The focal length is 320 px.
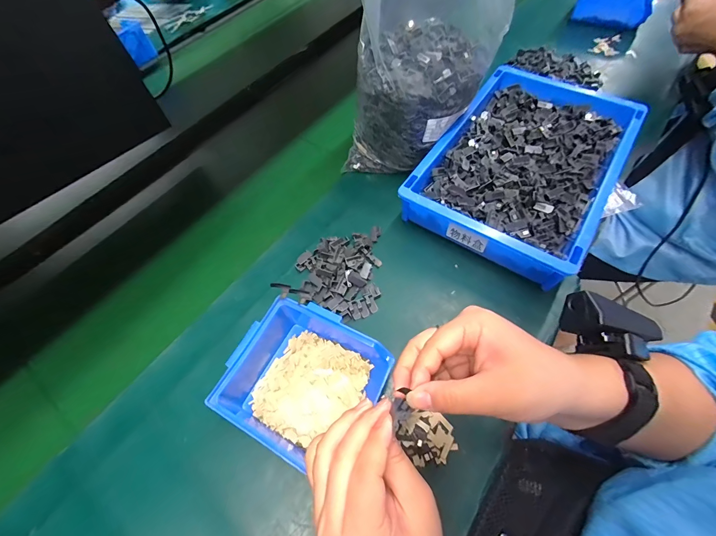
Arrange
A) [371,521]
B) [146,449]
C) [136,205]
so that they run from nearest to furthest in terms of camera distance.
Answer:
[371,521] → [146,449] → [136,205]

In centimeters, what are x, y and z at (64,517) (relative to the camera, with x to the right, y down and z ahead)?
(-28.3, 24.2, 30.7)

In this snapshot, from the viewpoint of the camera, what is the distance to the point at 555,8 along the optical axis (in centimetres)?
72.0

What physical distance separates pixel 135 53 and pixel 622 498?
1.054 meters

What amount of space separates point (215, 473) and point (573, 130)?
23.90 inches

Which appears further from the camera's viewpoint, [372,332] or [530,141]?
[530,141]

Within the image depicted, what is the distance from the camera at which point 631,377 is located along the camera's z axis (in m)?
0.214

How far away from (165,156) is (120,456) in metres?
0.504

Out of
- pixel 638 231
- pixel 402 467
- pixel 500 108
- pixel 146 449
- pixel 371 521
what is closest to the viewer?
pixel 371 521

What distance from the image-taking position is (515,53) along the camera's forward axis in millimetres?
624

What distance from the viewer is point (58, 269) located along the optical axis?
1.571ft

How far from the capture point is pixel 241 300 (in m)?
0.404

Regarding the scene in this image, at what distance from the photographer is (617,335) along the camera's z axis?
0.227 meters

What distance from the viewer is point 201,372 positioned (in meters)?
0.361

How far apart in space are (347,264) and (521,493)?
0.938 feet

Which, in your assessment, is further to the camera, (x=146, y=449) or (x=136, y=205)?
(x=136, y=205)

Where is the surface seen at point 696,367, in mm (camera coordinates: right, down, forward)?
(250, 74, 235)

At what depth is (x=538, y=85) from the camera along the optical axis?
474mm

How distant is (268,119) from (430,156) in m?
0.384

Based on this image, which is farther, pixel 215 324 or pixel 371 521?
pixel 215 324

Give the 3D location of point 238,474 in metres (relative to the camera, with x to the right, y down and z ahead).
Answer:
(-0.118, 0.205, 0.316)

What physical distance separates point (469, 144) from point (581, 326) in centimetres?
30.9

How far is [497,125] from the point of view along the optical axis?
0.471 m
